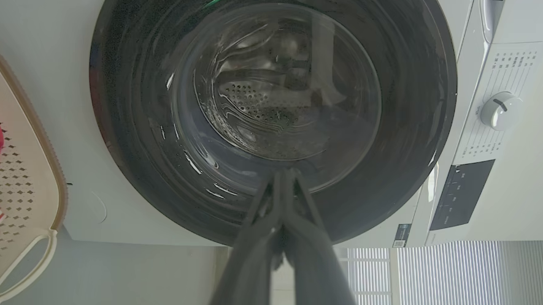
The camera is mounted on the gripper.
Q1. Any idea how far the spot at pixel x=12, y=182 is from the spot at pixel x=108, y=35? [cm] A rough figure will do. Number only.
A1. 29

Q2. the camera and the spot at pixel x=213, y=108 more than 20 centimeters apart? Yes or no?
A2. yes

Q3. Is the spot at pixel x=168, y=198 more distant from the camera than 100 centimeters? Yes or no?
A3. no

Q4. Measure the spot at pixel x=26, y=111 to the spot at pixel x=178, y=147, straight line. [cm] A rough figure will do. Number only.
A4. 21

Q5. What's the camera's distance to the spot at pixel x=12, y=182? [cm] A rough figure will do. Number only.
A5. 48

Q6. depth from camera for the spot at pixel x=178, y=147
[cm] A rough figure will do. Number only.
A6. 48

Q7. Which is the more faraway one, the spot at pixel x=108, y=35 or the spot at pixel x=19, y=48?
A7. spot at pixel x=19, y=48

